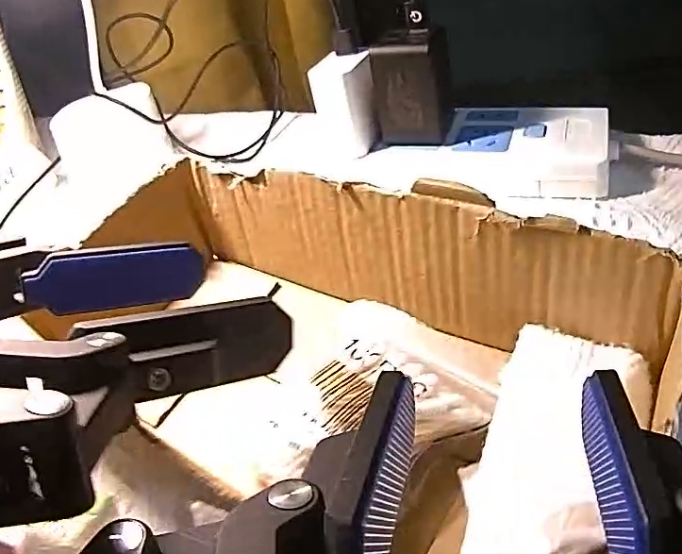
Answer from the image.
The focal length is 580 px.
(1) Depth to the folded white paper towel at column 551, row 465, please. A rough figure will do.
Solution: ~149 millimetres
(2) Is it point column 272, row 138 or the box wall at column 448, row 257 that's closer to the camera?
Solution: the box wall at column 448, row 257
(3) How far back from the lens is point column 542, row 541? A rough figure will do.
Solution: ~120 millimetres
